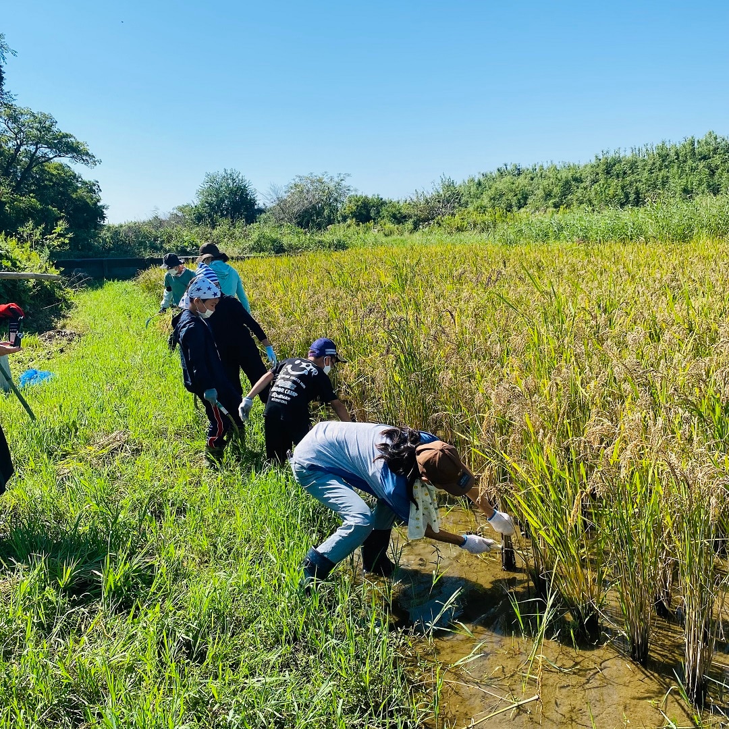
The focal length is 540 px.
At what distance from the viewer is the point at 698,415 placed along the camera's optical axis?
2488 mm

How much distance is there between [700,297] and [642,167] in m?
28.3

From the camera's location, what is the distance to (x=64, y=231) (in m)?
27.6

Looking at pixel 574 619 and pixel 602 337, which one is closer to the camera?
pixel 574 619

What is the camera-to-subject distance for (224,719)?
6.43 feet

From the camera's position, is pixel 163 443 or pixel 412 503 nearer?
pixel 412 503

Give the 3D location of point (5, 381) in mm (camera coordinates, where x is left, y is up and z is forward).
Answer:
(3008, -144, 4484)

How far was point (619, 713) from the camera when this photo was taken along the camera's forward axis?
2082 mm

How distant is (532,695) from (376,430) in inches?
54.0

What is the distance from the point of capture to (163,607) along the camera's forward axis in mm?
2533

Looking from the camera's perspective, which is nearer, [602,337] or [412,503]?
[412,503]

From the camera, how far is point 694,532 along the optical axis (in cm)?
201

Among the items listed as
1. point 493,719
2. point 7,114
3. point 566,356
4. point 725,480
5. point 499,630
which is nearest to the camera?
point 725,480

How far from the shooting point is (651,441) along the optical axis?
2.03 m

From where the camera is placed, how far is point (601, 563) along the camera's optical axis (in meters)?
2.32

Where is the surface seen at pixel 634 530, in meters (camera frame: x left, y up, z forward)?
(-1.10, -0.67, 2.18)

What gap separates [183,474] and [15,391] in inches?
71.7

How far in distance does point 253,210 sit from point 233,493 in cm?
3768

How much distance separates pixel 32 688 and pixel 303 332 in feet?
14.2

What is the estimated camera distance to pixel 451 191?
109 feet

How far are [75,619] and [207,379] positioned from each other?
6.33 ft

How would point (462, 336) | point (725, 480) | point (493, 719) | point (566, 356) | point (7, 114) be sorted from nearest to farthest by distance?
1. point (725, 480)
2. point (493, 719)
3. point (566, 356)
4. point (462, 336)
5. point (7, 114)

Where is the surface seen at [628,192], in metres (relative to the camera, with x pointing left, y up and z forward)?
(-13.45, 8.74, 27.27)
